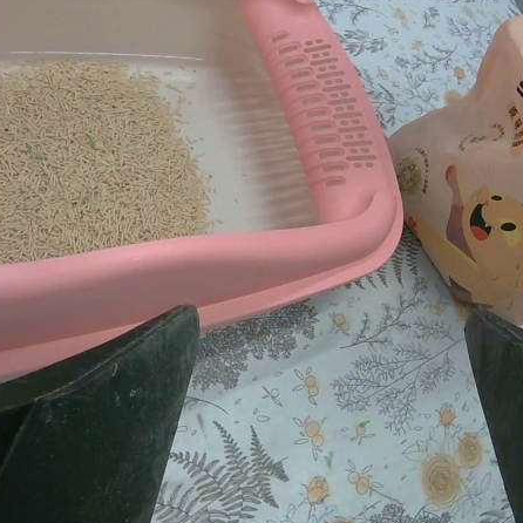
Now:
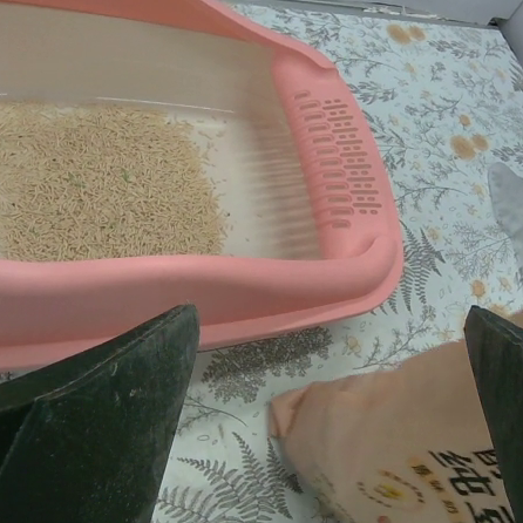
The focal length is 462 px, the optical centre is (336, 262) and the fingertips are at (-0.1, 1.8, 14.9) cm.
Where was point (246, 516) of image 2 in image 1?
[230, 508]
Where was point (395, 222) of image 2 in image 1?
[393, 175]
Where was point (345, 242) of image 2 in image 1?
[341, 201]
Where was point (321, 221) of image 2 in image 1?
[314, 178]
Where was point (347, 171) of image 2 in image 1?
[337, 121]
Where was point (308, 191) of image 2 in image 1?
[296, 145]
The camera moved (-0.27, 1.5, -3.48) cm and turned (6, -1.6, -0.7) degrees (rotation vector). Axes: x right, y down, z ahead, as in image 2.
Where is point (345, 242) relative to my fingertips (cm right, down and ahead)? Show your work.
In image 1: (341, 201)
Lens distortion: small
Corrected for the turn = (341, 201) rotated by (-6, 1.6, 0.7) degrees = (354, 250)
Shift in x = 354 - 345 = 9 px, too small to triangulate
Depth ~ 36.2 cm
Right of the camera = (x - centre x) * depth / focal length = (345 - 336) * 36.2 / 462 = 0.7 cm
Down from the camera = (y - centre y) * depth / focal length = (242 - 262) * 36.2 / 462 = -1.6 cm
From the fingertips = (right, down, depth) - fingertips = (0.7, -1.6, 36.2) - (-0.1, 1.8, 14.9) = (0.8, -3.4, 21.3) cm
Is that point where the fingertips would close? no
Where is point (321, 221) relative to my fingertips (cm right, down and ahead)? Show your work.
In image 1: (314, 178)
Lens distortion: small
Corrected for the turn = (314, 178) rotated by (-6, 1.6, 0.7) degrees = (328, 227)
Shift in x = 328 - 321 = 7 px, too small to triangulate
Depth ~ 37.6 cm
Right of the camera = (x - centre x) * depth / focal length = (321 - 336) * 37.6 / 462 = -1.2 cm
Down from the camera = (y - centre y) * depth / focal length = (221 - 262) * 37.6 / 462 = -3.3 cm
From the fingertips = (right, down, depth) - fingertips = (-1.2, -3.3, 37.6) - (-0.1, 1.8, 14.9) = (-1.1, -5.1, 22.7) cm
Is that point where the fingertips would close? no
